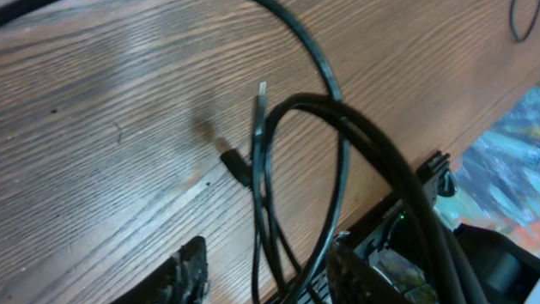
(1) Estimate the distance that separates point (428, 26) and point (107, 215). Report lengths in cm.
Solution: 38.2 cm
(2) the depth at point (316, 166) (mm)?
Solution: It's 299 mm away.
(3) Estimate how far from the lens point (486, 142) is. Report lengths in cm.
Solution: Point (486, 142) sits about 80.4 cm away.
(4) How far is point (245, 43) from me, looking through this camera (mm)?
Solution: About 209 mm.
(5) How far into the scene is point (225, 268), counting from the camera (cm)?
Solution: Roughly 27.5 cm from the viewpoint.
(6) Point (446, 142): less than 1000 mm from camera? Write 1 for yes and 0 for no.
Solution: 1
